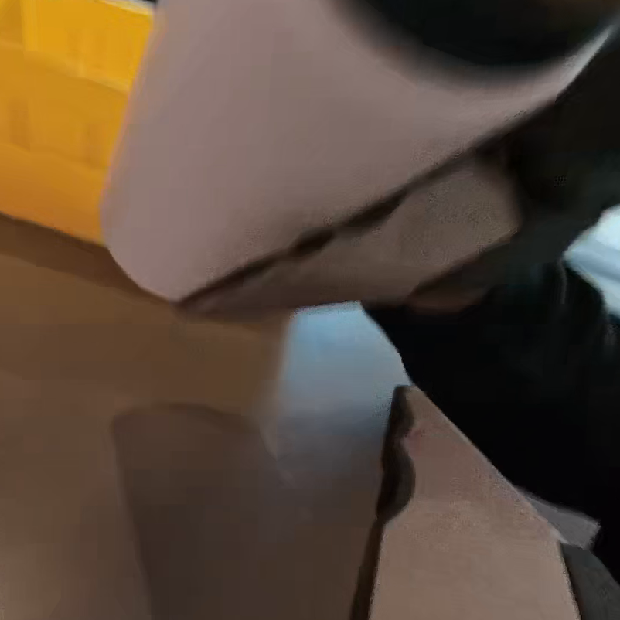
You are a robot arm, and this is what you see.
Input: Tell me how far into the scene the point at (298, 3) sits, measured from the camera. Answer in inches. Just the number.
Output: 4.0
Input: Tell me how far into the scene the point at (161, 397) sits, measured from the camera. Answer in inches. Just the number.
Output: 12.0
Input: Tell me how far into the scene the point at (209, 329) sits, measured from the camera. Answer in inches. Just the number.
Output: 14.7
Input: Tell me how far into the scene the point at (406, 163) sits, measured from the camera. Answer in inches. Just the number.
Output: 5.0
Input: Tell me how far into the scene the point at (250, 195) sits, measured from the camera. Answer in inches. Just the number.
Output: 5.6
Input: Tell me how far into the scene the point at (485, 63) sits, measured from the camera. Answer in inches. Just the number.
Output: 4.1
